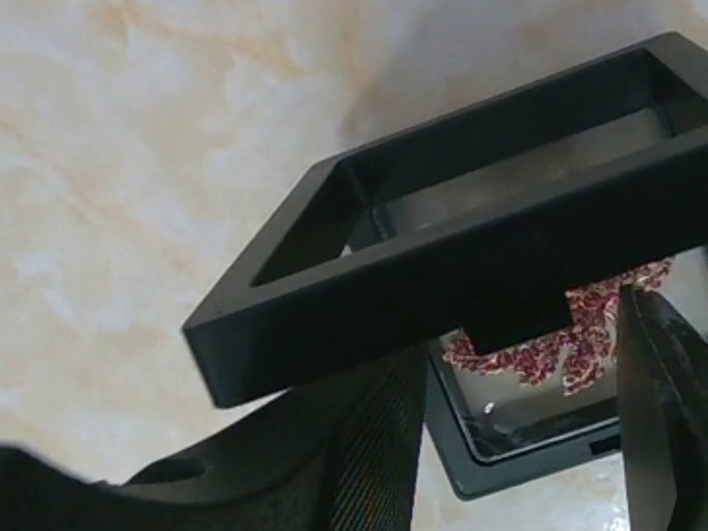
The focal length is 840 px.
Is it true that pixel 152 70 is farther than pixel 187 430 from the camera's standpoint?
No

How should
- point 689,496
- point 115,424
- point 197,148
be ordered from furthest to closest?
1. point 115,424
2. point 197,148
3. point 689,496

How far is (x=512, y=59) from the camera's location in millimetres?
155

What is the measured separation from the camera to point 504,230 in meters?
0.084

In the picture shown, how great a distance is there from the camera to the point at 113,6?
0.552 feet

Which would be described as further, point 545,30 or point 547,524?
point 547,524

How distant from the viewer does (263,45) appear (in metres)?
0.164

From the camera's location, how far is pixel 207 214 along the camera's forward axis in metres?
0.176

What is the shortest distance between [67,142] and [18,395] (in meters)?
0.056

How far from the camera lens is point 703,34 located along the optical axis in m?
0.146

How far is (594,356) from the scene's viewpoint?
0.162 m

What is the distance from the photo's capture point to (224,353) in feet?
0.311

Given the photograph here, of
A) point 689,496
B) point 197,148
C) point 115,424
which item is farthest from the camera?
point 115,424

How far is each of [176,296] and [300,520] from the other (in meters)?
0.122

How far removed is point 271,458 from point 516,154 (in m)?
0.079

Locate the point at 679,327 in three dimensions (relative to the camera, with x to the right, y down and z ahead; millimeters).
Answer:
(50, 10, 125)

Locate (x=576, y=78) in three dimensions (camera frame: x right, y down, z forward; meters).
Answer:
(0.038, -0.032, 0.137)

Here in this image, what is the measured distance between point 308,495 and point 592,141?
0.341 ft

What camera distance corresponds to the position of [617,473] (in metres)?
0.174

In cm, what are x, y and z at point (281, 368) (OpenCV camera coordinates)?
(-0.7, 1.1, 9.4)

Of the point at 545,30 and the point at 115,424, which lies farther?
the point at 115,424

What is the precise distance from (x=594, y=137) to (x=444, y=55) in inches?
1.27

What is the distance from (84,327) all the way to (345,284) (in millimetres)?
113
